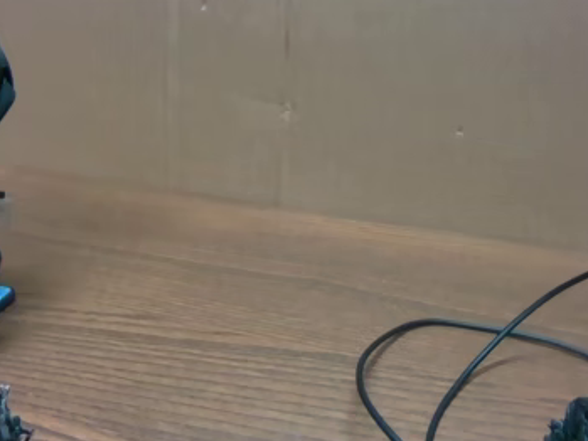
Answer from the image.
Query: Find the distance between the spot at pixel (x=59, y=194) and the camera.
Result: 664 mm
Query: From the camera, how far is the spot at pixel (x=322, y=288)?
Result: 494 mm
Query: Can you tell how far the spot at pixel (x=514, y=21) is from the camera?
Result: 528 mm
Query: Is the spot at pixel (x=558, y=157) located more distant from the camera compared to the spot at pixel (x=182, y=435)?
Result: Yes
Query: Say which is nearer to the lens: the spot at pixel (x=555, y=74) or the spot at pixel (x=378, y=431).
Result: The spot at pixel (x=378, y=431)
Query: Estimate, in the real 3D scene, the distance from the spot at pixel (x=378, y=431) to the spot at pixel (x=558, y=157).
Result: 369 mm
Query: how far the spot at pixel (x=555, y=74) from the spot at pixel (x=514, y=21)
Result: 66 mm
